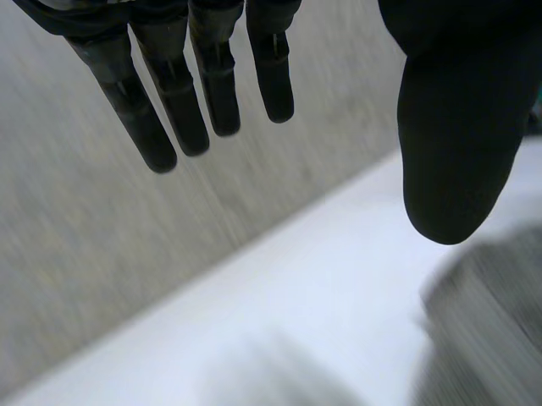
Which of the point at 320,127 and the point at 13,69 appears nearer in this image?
the point at 13,69

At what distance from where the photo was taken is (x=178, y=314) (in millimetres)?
536

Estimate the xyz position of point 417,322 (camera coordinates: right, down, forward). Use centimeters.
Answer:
(12.3, 9.9, 28.1)

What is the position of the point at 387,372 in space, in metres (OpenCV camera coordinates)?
(0.087, 0.126, 0.249)

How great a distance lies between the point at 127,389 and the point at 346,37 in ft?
2.629

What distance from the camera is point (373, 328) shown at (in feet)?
0.979

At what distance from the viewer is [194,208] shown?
0.648 meters

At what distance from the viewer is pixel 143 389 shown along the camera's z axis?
0.380m

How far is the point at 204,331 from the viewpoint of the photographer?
1.439 feet

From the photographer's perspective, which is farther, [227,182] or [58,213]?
[227,182]

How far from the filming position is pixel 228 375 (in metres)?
0.331

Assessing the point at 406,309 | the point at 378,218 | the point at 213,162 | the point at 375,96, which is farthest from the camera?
the point at 375,96

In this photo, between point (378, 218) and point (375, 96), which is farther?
point (375, 96)

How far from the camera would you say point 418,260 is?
0.360 meters

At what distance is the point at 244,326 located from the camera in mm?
404

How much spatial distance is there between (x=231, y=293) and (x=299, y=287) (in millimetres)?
134

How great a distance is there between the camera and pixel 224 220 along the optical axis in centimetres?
67.4

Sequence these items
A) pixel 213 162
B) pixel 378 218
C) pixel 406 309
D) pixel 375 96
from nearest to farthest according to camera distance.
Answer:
pixel 406 309
pixel 378 218
pixel 213 162
pixel 375 96

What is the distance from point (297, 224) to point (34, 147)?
48.0 cm

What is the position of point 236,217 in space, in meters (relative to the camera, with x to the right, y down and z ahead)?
(-0.072, 0.024, 0.684)

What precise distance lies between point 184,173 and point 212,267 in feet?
0.639

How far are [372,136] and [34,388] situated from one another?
835 mm

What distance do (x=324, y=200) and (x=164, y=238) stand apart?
13.79 inches
